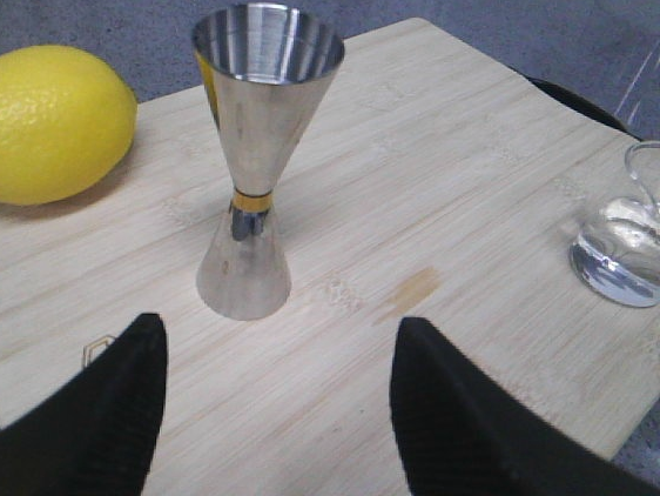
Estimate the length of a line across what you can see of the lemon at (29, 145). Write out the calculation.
Physical size: about 7.1 cm
Edges: (15, 203), (54, 44)
Size in pixels = sqrt((54 - 15)^2 + (203 - 44)^2) = 164 px
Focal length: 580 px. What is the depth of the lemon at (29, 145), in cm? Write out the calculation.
Distance from the camera = focal length * physical size / size in pixels = 580 * 7.1 / 164 = 25.1 cm
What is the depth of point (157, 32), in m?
0.442
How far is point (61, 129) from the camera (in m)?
0.238
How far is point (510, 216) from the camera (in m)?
0.304
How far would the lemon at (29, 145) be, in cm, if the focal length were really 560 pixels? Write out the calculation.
Distance from the camera = focal length * physical size / size in pixels = 560 * 7.1 / 164 = 24.2 cm
